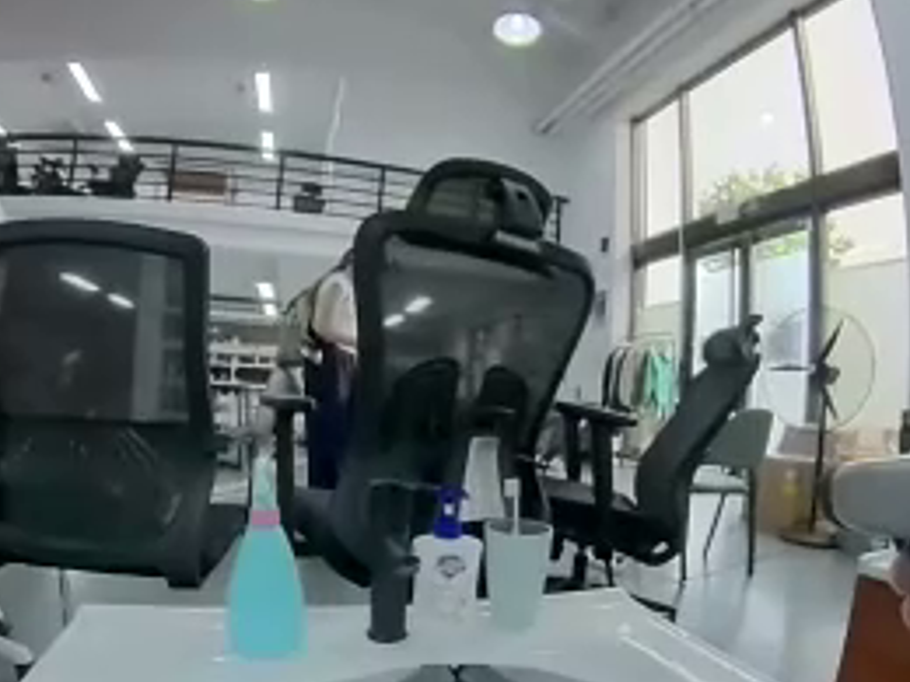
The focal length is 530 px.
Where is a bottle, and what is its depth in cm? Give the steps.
Position in the image: (442, 554)
Opposite edges: (448, 491), (448, 620)
Span in the image = 620 − 491 = 129 px
Physical span ≈ 14.5 cm
Depth = focal length × physical span ÷ span in the image = 530 × 14.5 ÷ 129 = 59.6 cm
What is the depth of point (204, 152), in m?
5.22
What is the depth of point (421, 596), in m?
0.56
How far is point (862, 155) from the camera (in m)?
3.27
